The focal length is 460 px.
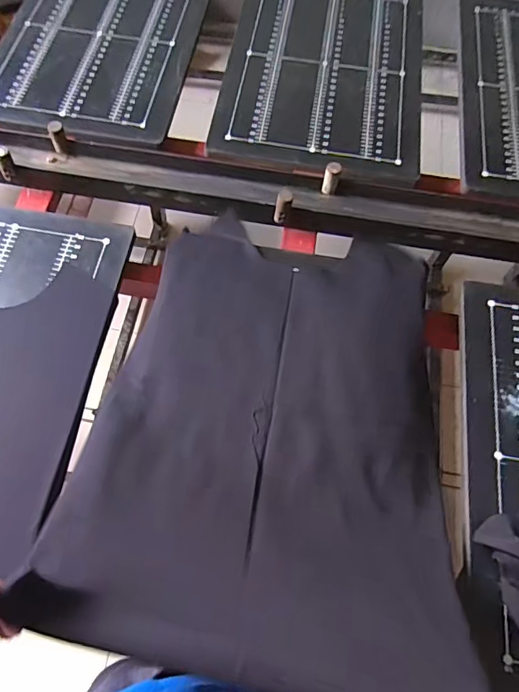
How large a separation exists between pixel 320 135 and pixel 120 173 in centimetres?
39.2

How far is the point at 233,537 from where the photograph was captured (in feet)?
1.800

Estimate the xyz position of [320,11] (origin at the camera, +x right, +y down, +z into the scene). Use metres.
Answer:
(0.136, -0.774, 1.151)

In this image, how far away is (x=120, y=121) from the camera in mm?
926

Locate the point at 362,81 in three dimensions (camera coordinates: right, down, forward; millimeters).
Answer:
(213, -552, 1037)

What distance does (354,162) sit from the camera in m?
0.911

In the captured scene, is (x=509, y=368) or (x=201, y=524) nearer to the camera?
(x=201, y=524)

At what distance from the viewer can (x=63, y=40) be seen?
105.0cm

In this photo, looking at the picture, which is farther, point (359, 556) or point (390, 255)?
point (390, 255)

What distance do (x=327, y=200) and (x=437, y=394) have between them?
0.389 meters

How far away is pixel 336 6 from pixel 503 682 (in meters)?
1.351

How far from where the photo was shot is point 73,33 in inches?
42.08

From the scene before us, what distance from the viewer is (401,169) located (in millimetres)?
922

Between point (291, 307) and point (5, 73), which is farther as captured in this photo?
point (5, 73)

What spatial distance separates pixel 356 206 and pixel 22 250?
588 mm

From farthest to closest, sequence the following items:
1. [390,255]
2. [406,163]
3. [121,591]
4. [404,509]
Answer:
1. [406,163]
2. [390,255]
3. [404,509]
4. [121,591]

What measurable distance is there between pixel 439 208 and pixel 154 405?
25.45 inches

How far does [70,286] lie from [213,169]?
0.344m

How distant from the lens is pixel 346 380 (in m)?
0.686

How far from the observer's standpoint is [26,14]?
1.043m

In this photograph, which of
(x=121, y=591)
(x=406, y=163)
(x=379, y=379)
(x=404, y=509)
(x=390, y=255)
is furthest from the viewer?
(x=406, y=163)

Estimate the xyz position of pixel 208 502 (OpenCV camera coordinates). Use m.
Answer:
(-0.066, 0.202, 0.577)

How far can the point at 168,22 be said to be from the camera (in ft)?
3.572
